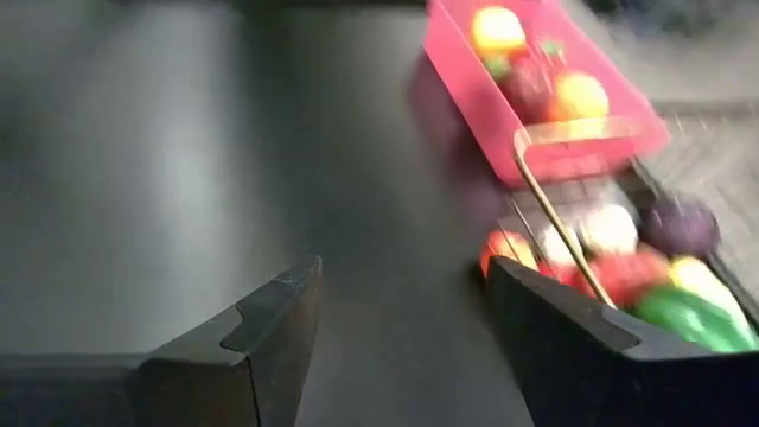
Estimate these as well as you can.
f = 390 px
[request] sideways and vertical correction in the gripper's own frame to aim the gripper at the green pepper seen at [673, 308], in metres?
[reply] right by 0.198 m / down by 0.105 m
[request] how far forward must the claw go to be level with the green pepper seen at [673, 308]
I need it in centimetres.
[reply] 13.4 cm
